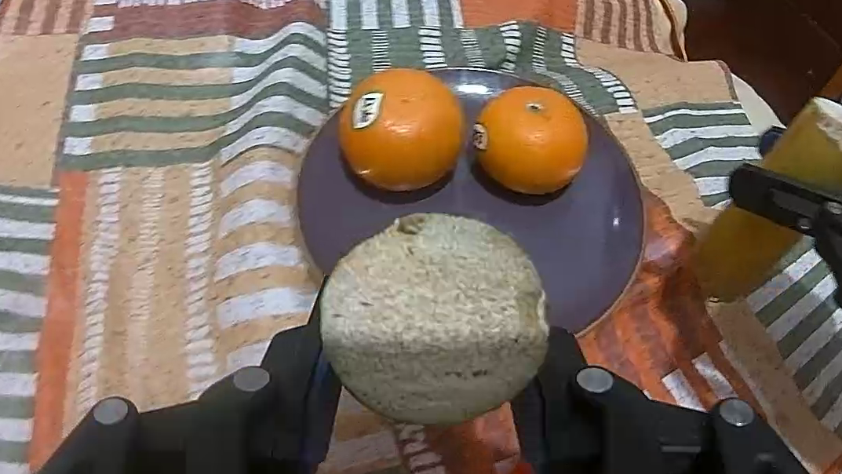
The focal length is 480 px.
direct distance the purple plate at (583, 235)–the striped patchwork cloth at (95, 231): 27.9 centimetres
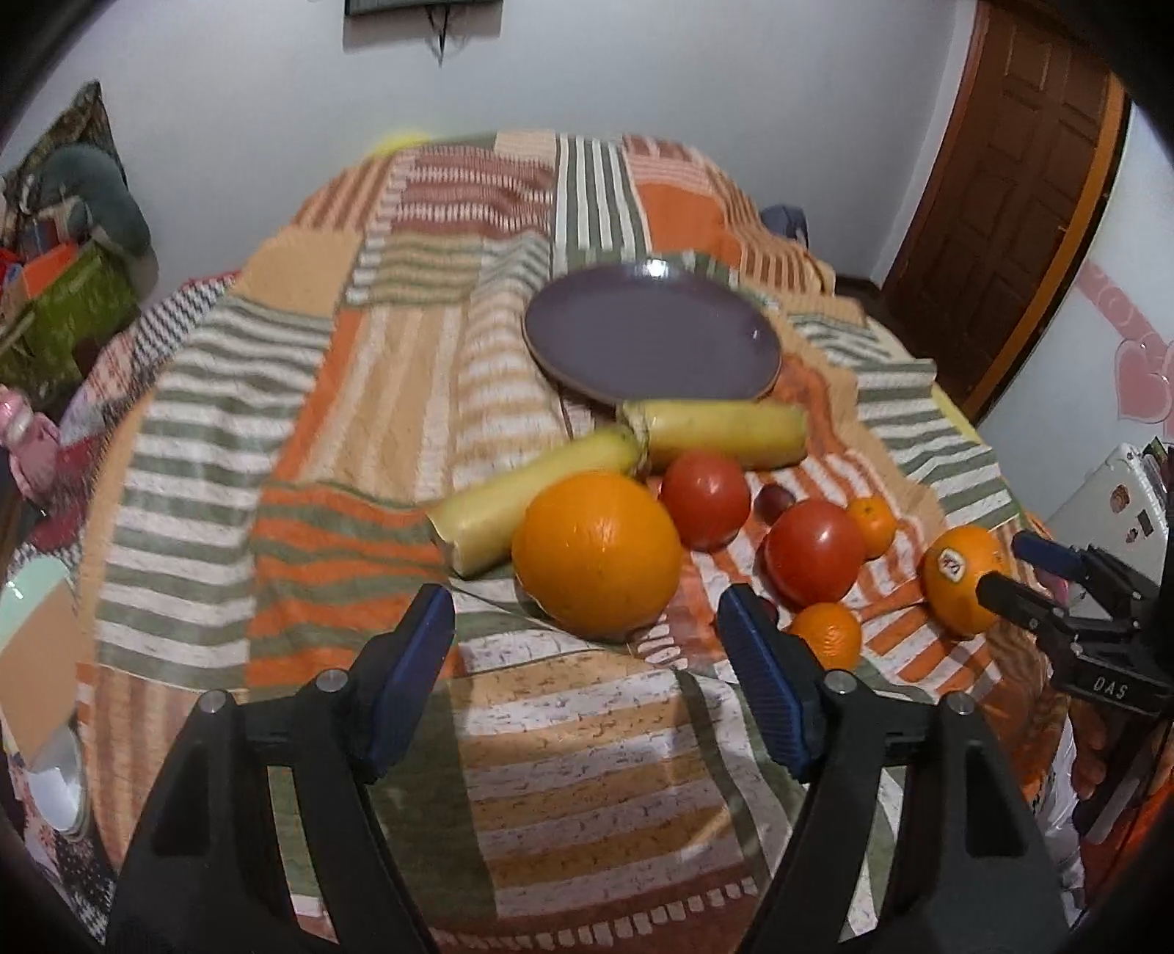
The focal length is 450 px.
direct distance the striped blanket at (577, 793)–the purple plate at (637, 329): 30.3 centimetres
